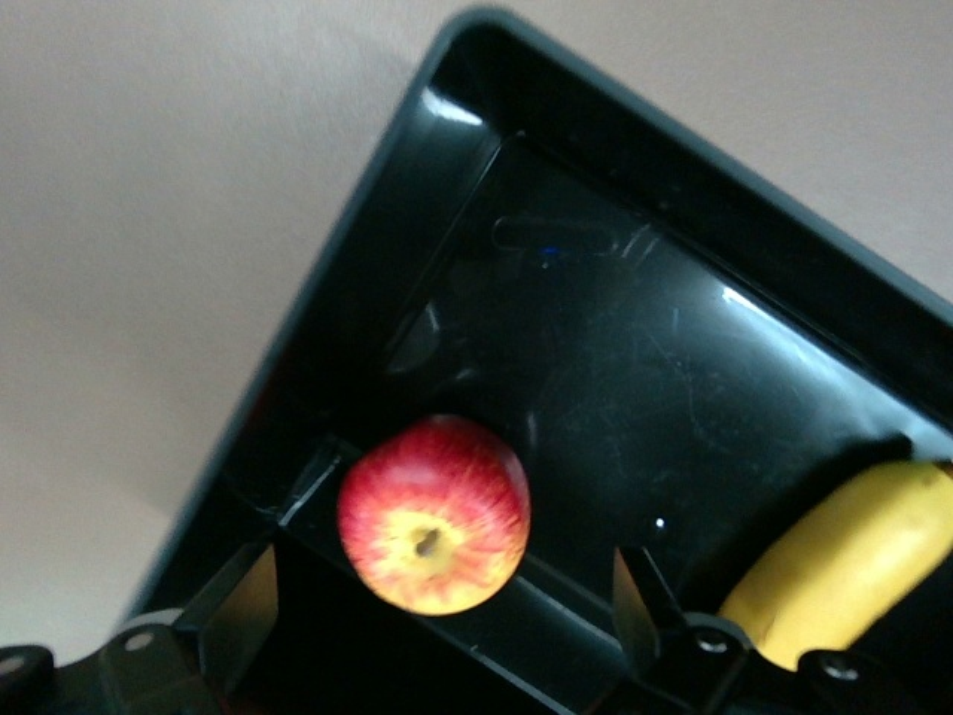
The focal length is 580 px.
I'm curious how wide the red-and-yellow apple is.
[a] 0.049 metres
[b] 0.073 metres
b
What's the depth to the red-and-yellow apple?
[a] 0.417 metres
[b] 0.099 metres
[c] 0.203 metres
c
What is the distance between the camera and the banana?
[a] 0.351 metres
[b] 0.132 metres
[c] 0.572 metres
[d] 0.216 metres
d
